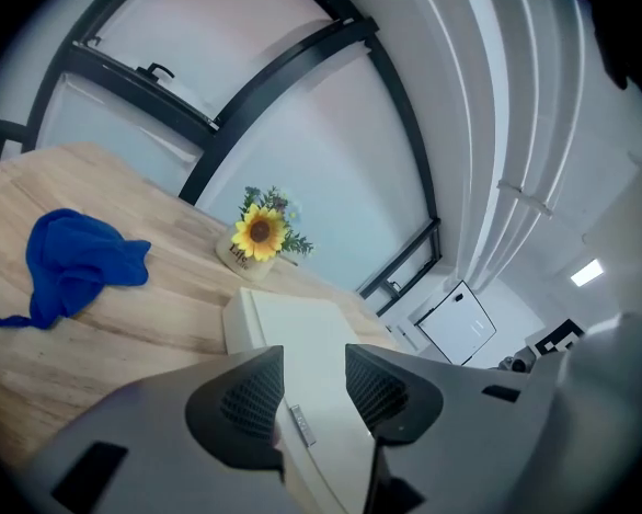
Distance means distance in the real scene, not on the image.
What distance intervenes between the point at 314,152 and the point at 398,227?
96.2 centimetres

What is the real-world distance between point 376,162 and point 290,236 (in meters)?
0.882

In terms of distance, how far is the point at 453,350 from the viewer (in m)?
1.742

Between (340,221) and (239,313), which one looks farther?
(340,221)

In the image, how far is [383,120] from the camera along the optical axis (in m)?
0.737

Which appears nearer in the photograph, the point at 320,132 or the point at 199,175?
the point at 199,175

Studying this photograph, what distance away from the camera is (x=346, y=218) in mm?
1054

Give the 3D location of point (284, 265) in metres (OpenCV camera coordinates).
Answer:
(-0.115, 0.027, 0.508)

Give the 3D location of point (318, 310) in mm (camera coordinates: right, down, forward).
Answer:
(-5, 95, 281)

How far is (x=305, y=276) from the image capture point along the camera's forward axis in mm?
569

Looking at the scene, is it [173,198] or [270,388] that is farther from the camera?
[173,198]

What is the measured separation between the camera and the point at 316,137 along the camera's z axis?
68.4 centimetres

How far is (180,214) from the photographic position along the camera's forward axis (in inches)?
11.00

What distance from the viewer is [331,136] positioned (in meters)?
0.706

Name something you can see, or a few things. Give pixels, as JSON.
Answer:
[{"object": "small latch", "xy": [302, 425]}]

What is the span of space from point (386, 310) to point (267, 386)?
2.436m

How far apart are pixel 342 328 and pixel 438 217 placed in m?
1.698

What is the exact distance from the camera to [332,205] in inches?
37.37
